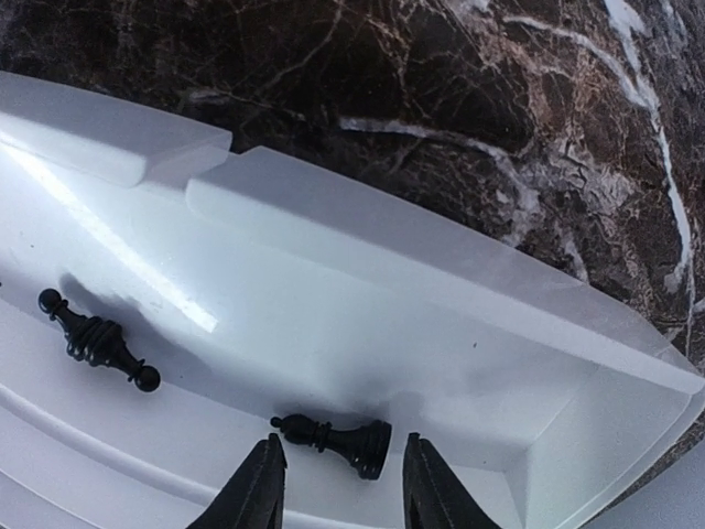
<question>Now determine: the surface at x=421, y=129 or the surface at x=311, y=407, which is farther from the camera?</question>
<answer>surface at x=311, y=407</answer>
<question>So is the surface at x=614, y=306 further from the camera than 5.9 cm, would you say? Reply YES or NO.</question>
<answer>YES</answer>
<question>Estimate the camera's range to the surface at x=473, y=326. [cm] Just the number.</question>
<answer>9.8</answer>
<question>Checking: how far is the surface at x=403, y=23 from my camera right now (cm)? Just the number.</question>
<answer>7.2</answer>
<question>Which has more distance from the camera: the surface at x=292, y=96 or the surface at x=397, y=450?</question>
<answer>surface at x=397, y=450</answer>
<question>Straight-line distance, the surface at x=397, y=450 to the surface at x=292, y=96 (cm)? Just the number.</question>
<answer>11.3</answer>
